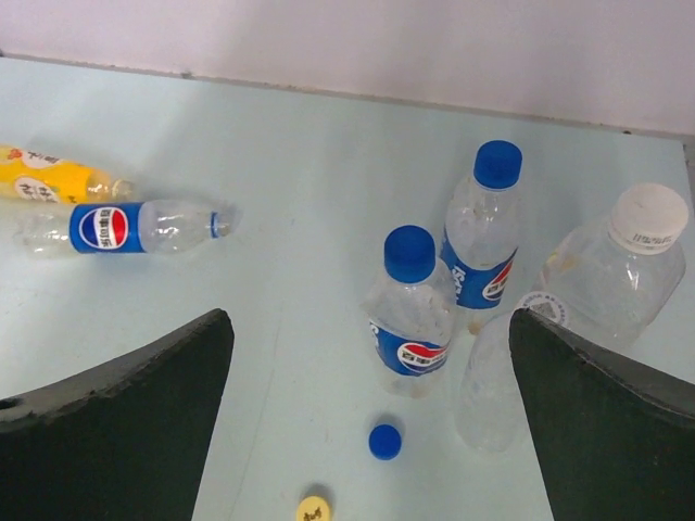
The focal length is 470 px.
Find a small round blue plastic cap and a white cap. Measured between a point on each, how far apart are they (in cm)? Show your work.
Small round blue plastic cap: pixel (384, 434), depth ~ 42.6 cm
White cap: pixel (649, 214), depth ~ 27.2 cm
Difference across the image ~ 23.9 cm
Depth difference = 42.6 - 27.2 = 15.4 cm
Total distance = sqrt(difference across the image**2 + depth difference**2) = sqrt(23.9**2 + 15.4**2) = 28.4 cm
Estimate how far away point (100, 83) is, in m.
0.74
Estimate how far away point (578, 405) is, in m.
0.10
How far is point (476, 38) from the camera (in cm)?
59.4
